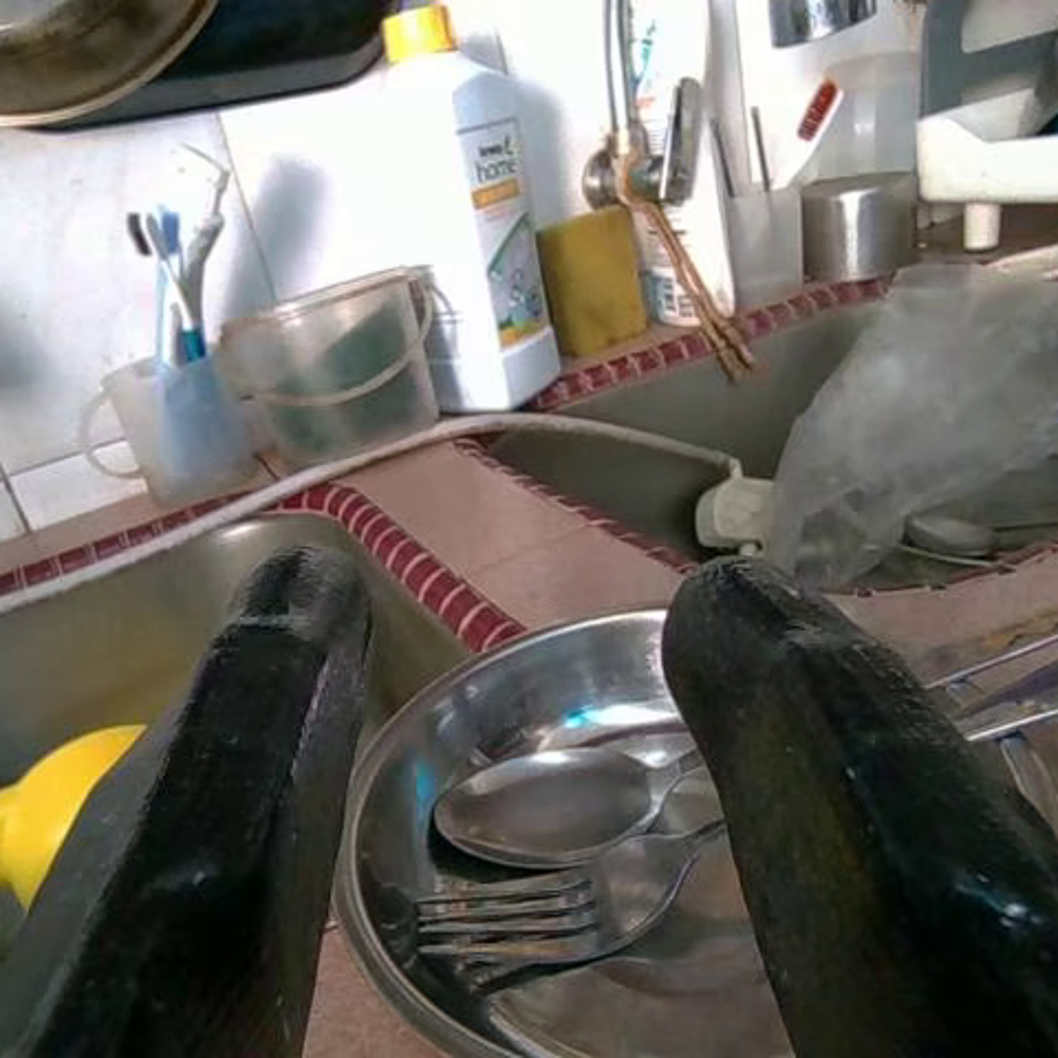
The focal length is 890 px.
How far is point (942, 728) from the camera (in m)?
0.068
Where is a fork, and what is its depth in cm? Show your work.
Pixel: (508, 909)
Edges: (420, 951), (683, 879)
Size in the image = √((683 − 420)² + (951 − 879)²) = 273 px
True size ≈ 5.6 cm
Depth = focal length × true size / size in the image = 890 × 5.6 / 273 = 18.3 cm
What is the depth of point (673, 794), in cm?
20.4
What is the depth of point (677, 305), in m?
0.618
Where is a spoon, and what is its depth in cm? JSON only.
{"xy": [543, 801], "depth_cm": 21.0}
